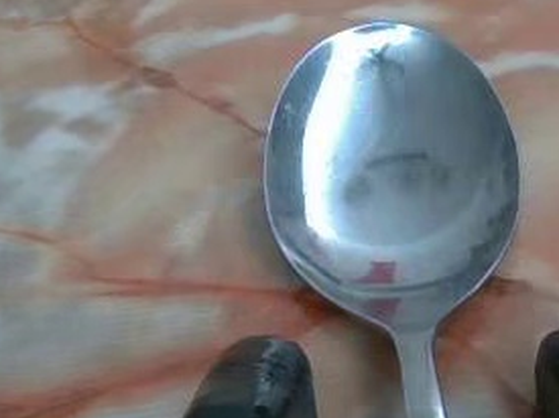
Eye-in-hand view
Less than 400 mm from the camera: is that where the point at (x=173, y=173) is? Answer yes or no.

yes

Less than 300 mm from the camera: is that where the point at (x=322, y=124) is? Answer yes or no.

yes

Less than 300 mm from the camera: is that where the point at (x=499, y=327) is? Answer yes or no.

yes

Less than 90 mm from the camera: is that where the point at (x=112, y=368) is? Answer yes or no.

no

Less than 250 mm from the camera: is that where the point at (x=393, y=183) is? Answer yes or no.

yes

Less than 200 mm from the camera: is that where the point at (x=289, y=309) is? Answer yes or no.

yes

